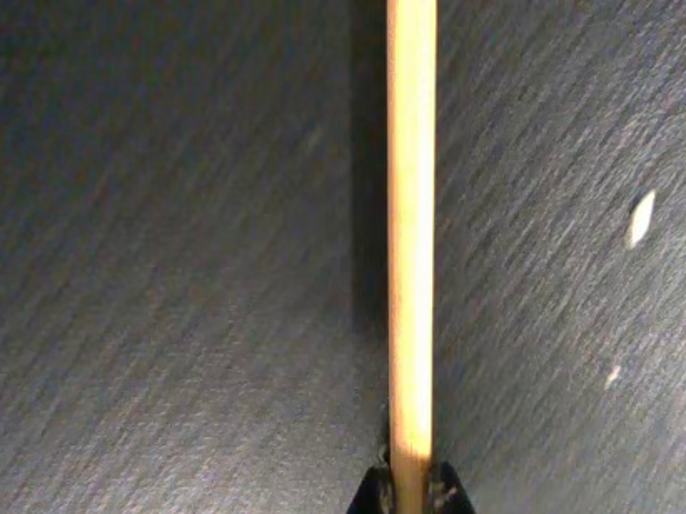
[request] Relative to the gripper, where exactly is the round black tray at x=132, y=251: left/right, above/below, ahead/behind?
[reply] Left: 1.8 inches, up: 1.6 inches and forward: 0.4 inches
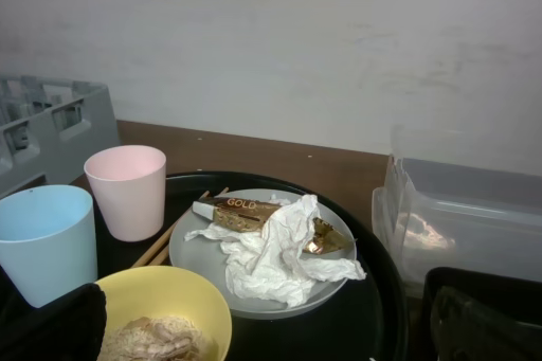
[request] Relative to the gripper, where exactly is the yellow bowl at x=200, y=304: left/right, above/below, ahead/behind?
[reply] Left: 2.0 inches, down: 5.0 inches and forward: 4.9 inches
